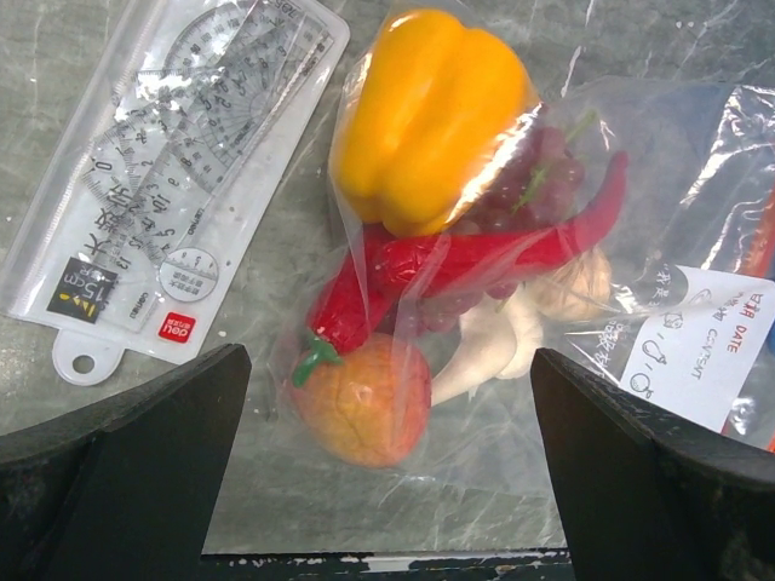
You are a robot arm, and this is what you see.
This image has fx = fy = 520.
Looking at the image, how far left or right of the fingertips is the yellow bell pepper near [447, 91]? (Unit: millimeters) Approximately 19 mm to the right.
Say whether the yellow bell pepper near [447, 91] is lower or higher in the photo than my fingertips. The yellow bell pepper near [447, 91] is higher in the photo.
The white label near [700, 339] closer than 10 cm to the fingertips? no
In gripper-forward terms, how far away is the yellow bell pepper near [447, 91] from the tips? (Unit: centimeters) About 9.7 cm.
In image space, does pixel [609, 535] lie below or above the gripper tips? In the picture, pixel [609, 535] is below the gripper tips.
